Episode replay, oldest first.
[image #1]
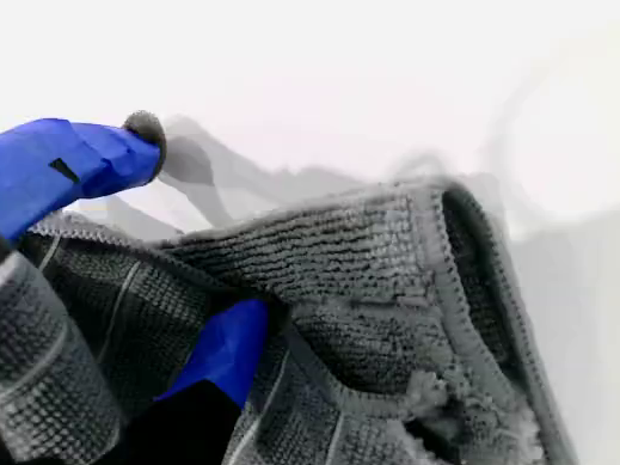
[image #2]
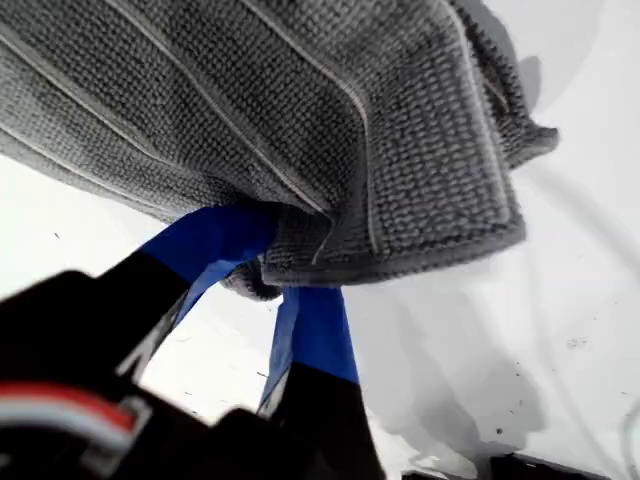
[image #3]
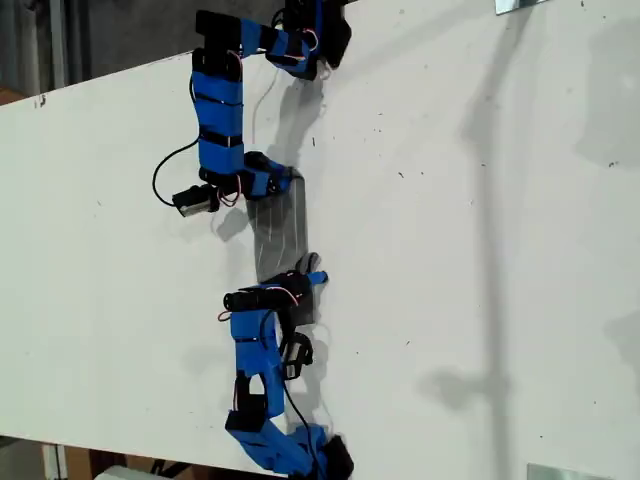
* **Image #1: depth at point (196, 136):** 14 centimeters
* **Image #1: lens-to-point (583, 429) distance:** 11 centimeters
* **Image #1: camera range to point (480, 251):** 11 centimeters
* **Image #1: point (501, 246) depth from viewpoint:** 11 centimeters
